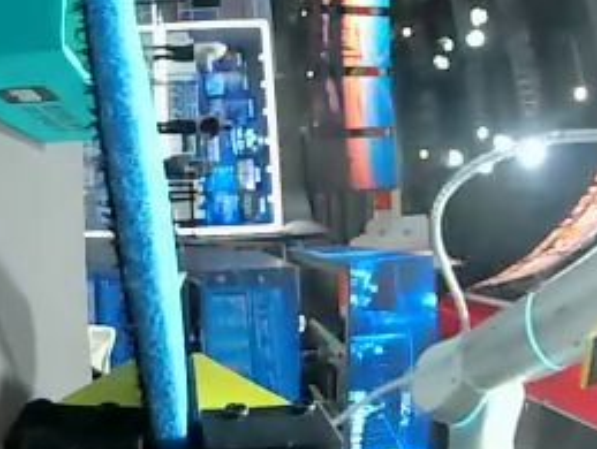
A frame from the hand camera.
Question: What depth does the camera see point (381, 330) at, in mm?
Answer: Around 2655 millimetres

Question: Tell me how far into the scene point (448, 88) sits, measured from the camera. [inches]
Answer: Around 253.8 inches

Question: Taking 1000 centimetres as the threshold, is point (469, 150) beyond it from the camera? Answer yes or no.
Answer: No

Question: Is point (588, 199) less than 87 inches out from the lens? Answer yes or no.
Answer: No

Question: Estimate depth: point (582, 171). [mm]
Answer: Around 4570 millimetres

